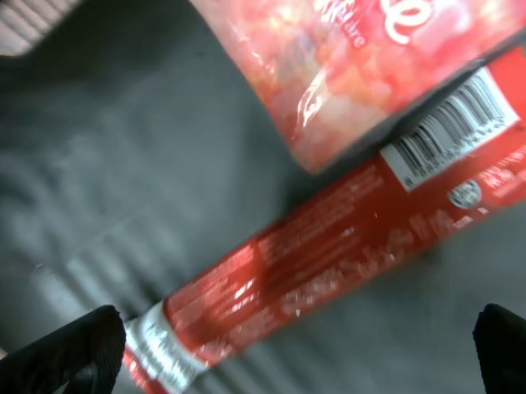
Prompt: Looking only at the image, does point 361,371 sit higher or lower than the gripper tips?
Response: lower

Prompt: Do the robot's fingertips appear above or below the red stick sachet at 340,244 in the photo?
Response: below

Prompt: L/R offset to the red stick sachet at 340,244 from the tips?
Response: right: 0.012 m

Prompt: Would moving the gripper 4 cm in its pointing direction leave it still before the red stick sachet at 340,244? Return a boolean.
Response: false

